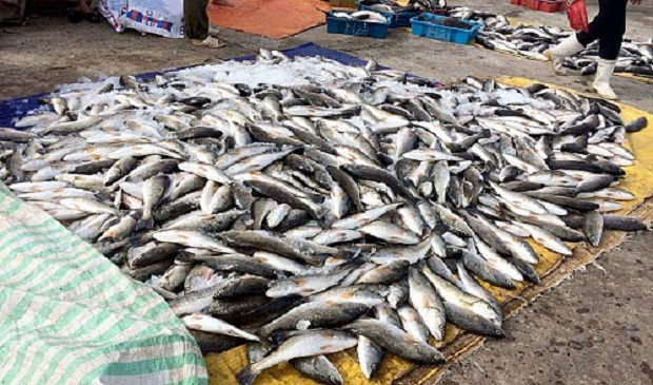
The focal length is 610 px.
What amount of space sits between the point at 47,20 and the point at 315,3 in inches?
165

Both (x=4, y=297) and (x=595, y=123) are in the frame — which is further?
(x=595, y=123)

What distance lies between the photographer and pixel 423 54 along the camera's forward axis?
8.14 metres

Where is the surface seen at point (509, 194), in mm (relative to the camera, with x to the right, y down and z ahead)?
(1223, 14, 4086)

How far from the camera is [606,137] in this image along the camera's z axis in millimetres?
5301

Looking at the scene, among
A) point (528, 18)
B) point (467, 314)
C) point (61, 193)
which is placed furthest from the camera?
point (528, 18)

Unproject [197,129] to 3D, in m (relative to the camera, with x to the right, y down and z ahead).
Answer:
(-0.90, -0.44, 4.25)

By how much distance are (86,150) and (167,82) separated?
1795 mm

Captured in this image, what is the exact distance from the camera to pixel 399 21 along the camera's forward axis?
9.34 m

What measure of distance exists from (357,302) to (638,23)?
1112 cm

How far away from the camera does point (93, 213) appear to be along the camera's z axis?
352 cm

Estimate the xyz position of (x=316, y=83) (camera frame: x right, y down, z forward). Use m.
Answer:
(-0.09, -1.01, 5.71)

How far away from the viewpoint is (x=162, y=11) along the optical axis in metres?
7.74

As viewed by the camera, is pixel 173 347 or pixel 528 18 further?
pixel 528 18

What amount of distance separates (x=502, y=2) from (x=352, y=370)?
38.7 ft

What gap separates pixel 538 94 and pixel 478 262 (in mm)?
3436

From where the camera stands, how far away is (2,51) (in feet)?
22.0

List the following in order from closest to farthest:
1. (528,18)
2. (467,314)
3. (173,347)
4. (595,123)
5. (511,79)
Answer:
(173,347) < (467,314) < (595,123) < (511,79) < (528,18)

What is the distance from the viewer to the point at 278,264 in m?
3.08

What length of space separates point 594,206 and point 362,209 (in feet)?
5.41

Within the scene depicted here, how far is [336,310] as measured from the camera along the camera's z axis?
2.82 meters

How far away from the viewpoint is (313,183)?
3809 millimetres

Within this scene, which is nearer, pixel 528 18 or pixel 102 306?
pixel 102 306
